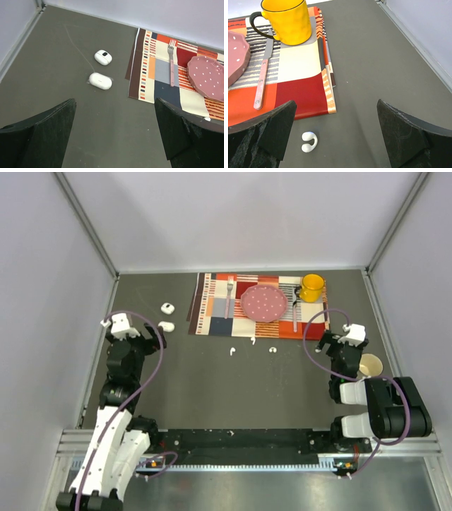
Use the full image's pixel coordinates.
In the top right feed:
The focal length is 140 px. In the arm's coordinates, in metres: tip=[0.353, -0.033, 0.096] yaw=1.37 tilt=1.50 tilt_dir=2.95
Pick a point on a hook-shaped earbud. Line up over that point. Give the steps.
Hook-shaped earbud: at (315, 141)
Spot straight below the gripper: (340, 128)
Error right in the picture ≈ -0.037 m
Error up in the picture ≈ -0.021 m
Picture right, in the arm's axes = (cos(yaw), sin(yaw)) = (cos(1.37), sin(1.37)) = (0.199, 0.980)
Picture up, in the arm's axes = (-sin(yaw), cos(yaw)) = (-0.980, 0.199)
Move = error right × picture right + error up × picture up = -0.037 × (0.199, 0.980) + (-0.021) × (-0.980, 0.199) = (0.013, -0.040) m
Target = tip + move = (0.353, -0.033) + (0.013, -0.040) = (0.366, -0.073) m
Distance to move = √(0.013² + (-0.040)²) = 0.042 m
Lined up to begin with (within 0.02 m)? 0.042 ≥ 0.02, so no
